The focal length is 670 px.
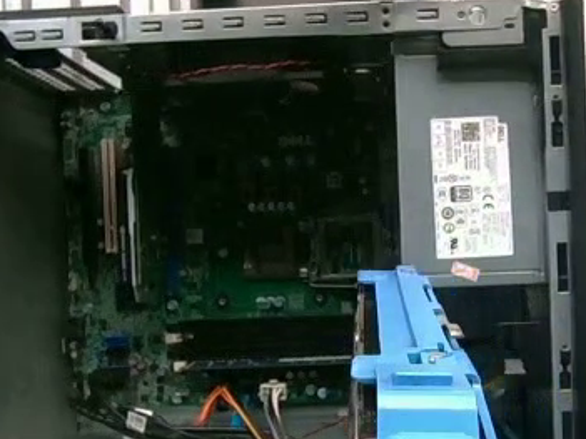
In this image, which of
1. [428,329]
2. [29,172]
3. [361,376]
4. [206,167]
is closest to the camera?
[361,376]

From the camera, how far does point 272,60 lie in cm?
38.6

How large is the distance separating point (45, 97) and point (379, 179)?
0.838ft

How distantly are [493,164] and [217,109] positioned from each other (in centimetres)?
23.9

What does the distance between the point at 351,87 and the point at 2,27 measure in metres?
0.212

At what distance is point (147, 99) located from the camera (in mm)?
488

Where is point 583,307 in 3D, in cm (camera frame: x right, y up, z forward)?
(15.5, -4.7, 33.8)

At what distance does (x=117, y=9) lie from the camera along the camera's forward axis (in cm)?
41.3

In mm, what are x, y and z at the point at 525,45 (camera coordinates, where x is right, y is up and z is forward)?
(125, 94, 351)

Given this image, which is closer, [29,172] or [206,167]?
[29,172]

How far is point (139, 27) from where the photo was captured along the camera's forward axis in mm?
371

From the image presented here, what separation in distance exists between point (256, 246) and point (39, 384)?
0.595 ft

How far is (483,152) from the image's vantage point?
1.185 feet

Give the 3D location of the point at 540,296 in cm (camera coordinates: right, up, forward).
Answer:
(13.9, -4.3, 35.9)

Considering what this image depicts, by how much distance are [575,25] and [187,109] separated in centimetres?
29.3

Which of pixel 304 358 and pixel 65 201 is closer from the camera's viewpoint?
pixel 304 358

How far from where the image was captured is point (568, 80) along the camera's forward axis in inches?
13.63

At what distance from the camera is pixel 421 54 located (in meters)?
0.368

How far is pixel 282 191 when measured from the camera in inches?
20.21

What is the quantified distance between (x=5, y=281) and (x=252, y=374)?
0.181m

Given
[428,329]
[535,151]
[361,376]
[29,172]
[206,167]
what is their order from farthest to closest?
[206,167]
[29,172]
[535,151]
[428,329]
[361,376]

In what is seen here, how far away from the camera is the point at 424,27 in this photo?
35.6cm

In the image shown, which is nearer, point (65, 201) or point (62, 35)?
point (62, 35)
